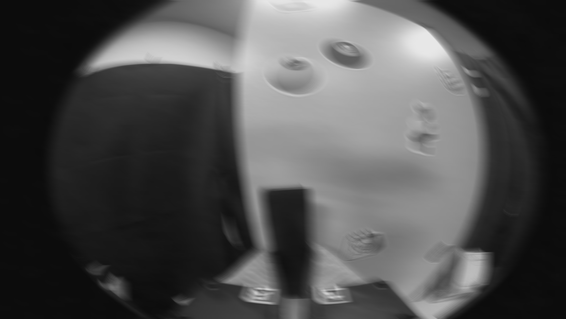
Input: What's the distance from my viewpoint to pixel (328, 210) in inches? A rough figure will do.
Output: 5
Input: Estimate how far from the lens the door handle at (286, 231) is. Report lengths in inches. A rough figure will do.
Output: 4
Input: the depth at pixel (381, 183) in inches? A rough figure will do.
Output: 5
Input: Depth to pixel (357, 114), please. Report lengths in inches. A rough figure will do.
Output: 5
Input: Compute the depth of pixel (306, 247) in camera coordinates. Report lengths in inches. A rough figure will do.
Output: 4
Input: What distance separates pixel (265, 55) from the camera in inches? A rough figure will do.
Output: 5
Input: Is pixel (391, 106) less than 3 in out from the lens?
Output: Nope.
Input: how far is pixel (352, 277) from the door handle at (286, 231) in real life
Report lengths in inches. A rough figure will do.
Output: 2
